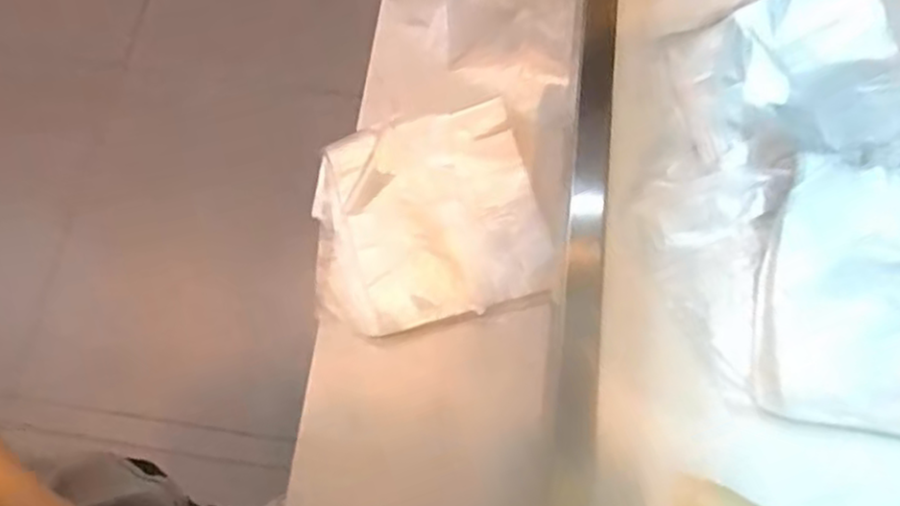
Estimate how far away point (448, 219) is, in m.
0.70
